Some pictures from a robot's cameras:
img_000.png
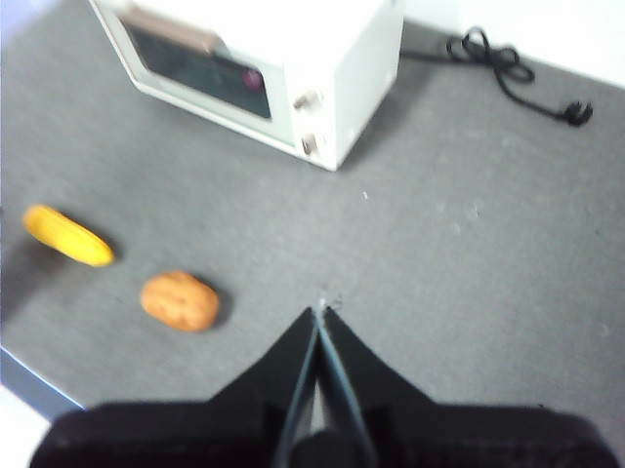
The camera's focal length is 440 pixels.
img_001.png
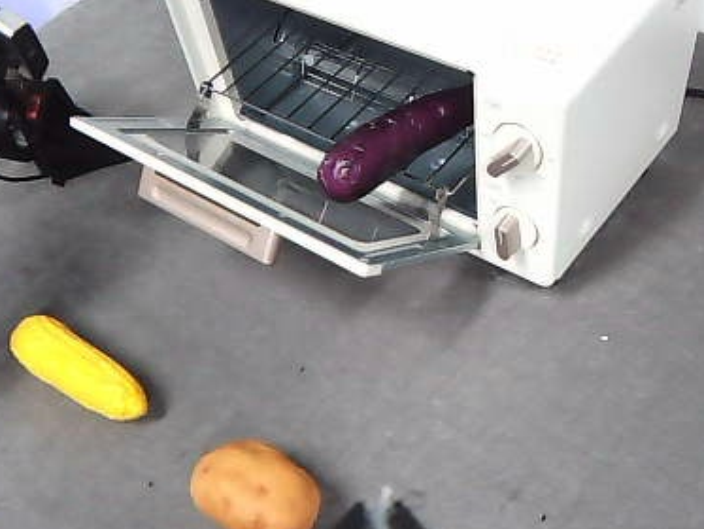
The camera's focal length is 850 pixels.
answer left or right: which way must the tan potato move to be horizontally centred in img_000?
Right.
